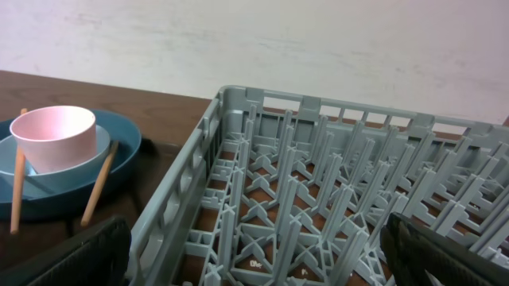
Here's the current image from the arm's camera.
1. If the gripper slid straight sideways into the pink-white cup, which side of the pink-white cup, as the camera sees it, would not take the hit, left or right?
left
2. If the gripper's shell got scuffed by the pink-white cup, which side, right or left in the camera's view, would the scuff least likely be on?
right
